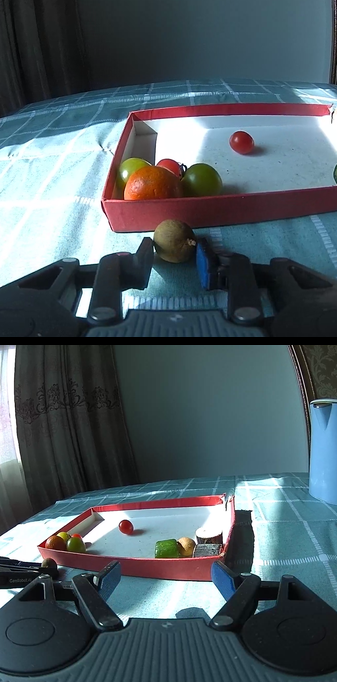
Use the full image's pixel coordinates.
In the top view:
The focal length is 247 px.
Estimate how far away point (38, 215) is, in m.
0.208
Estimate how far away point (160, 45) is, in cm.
104.7
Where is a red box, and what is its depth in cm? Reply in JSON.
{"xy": [248, 205], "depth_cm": 17.3}
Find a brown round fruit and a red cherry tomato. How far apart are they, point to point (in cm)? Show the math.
Brown round fruit: pixel (173, 245), depth ≈ 14.0 cm
Red cherry tomato: pixel (241, 142), depth ≈ 26.2 cm
Offset in the image plane ≈ 10.9 cm
Depth offset = 26.2 − 14.0 = 12.2 cm
Distance = √(offset in the image plane² + depth offset²) = √(10.9² + 12.2²) = 16.4 cm
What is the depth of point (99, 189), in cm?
23.6
